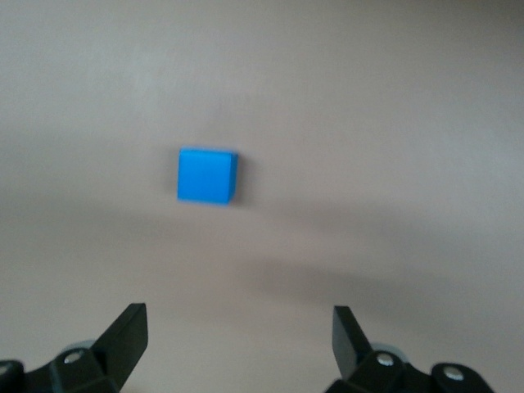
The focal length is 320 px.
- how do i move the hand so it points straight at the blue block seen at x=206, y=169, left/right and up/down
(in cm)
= 4.1 to the left; 7.0 up
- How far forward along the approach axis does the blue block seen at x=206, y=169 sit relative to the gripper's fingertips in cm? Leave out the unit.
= 13.8
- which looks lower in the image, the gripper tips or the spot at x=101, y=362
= the spot at x=101, y=362
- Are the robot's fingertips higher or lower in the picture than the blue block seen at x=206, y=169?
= lower
